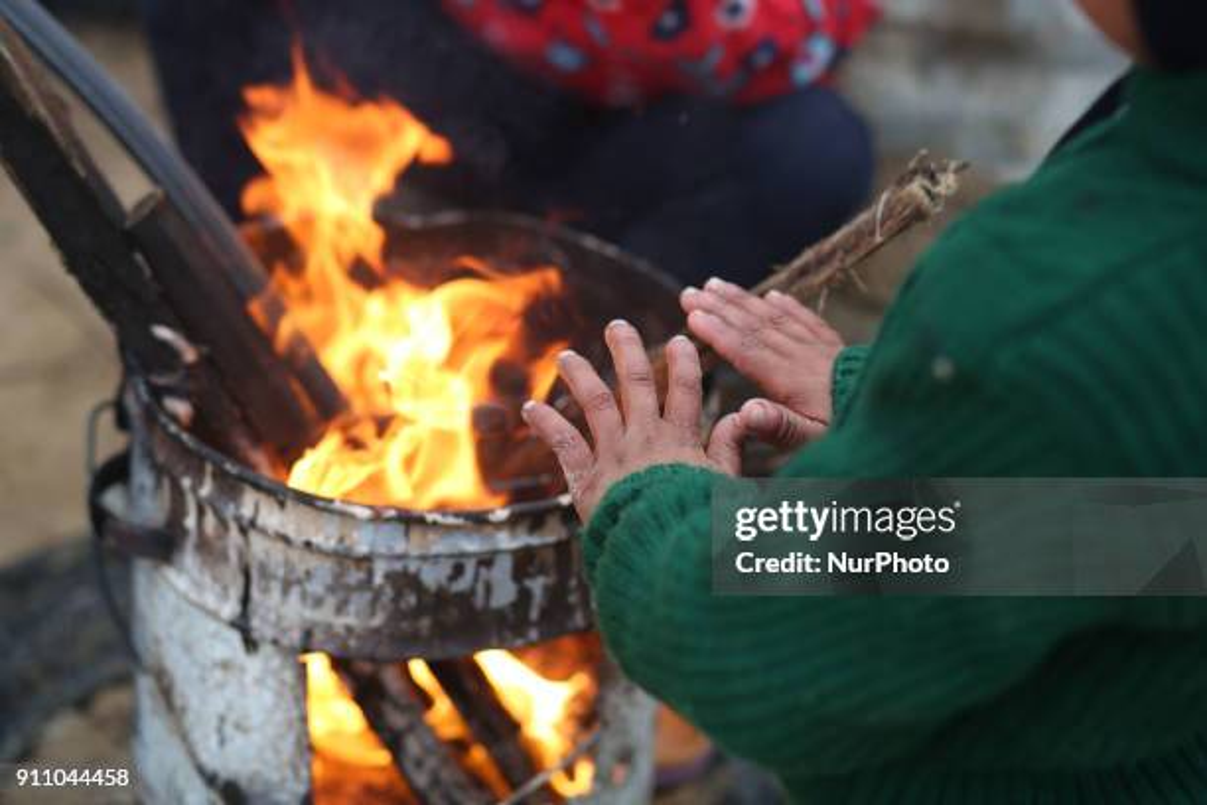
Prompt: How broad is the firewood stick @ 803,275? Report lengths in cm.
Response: 2.5 cm

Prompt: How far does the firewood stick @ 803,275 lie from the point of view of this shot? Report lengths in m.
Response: 1.160 m

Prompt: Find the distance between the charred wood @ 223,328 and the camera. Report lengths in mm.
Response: 1255 mm

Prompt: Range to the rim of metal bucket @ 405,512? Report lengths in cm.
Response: 114.6 cm

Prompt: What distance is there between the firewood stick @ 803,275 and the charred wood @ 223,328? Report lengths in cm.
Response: 38.5 cm

